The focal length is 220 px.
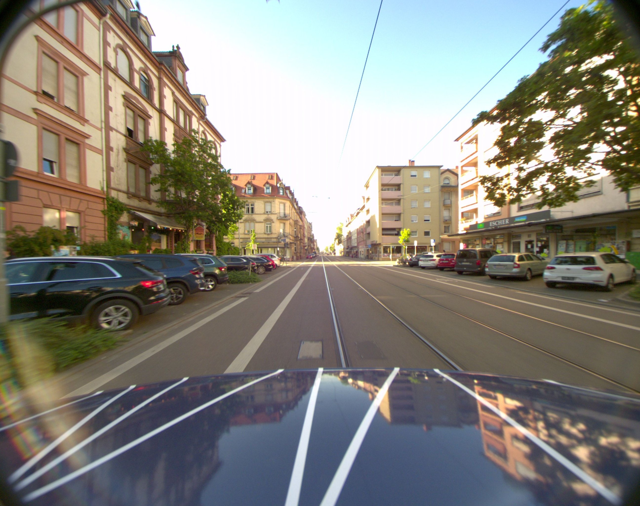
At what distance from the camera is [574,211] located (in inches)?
612

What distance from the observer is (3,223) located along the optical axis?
8890 millimetres

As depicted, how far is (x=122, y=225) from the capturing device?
1407 centimetres

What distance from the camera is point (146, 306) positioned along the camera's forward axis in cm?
487

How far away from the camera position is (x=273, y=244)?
42.8 metres

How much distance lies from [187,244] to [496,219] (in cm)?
2812

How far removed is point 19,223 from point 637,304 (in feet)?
72.6

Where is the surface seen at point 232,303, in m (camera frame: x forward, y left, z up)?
(8.40, 3.33, -1.77)

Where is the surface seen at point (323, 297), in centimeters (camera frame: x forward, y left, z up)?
(832, -7, -156)

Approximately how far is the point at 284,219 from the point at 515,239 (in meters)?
34.6

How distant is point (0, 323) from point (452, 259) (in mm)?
20888

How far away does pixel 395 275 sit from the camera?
16.1 m

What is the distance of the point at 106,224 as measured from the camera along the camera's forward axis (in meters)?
12.9

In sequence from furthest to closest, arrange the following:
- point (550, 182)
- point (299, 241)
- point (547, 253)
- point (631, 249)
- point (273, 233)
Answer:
point (299, 241) → point (273, 233) → point (547, 253) → point (631, 249) → point (550, 182)

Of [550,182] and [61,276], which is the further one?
[550,182]

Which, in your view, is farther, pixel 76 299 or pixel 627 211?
pixel 627 211

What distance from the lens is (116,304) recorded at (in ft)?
14.8

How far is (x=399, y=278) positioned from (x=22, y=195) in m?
18.5

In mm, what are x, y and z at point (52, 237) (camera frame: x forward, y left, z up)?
(8940, 10699, 735)

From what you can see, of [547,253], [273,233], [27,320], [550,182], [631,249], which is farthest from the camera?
[273,233]

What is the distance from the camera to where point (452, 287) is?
10.9m

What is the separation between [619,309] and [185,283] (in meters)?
13.2
